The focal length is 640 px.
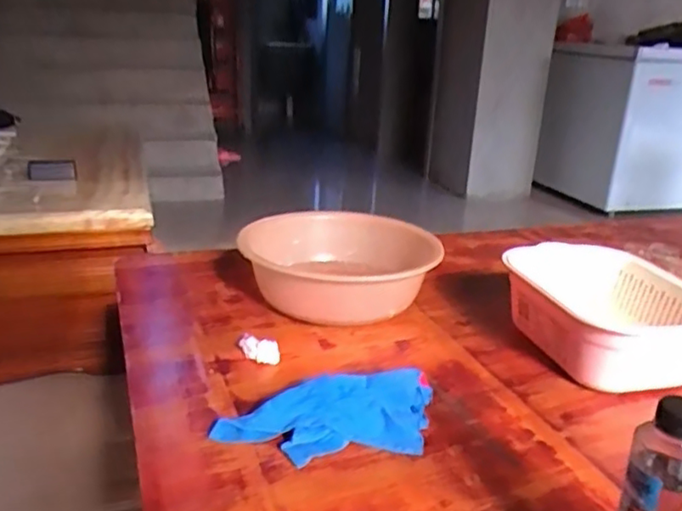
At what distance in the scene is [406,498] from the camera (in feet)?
2.08

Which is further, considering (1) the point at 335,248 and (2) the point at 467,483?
(1) the point at 335,248

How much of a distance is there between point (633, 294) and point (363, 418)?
0.53 metres

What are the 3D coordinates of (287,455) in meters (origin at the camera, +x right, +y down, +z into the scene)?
(-0.058, 0.215, 0.686)

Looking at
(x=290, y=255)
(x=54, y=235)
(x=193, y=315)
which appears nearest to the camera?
(x=193, y=315)

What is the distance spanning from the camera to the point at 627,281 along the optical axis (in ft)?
3.33

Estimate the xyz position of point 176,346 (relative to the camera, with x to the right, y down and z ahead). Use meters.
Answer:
(-0.236, 0.131, 0.913)

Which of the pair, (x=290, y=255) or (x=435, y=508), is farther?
(x=290, y=255)

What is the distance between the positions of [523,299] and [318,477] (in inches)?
17.82

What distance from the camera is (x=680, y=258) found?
112.9cm

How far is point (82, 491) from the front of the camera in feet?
6.13

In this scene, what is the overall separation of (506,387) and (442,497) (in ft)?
0.82

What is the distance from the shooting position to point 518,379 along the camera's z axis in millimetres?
868

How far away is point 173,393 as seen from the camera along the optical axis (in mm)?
794

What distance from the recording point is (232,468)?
2.173 ft

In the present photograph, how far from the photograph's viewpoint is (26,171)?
195.6 cm

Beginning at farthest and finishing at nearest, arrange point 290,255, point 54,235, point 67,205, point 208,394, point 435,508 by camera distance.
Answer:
point 67,205 > point 54,235 > point 290,255 > point 208,394 > point 435,508

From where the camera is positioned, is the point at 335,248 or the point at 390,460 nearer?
the point at 390,460

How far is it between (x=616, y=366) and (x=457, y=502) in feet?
0.98

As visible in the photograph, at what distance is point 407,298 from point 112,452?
50.16 inches

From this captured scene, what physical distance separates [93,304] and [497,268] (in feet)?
3.48

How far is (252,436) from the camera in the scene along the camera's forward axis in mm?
709

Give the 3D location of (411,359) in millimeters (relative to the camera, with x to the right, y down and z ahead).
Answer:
(99, 146, 900)
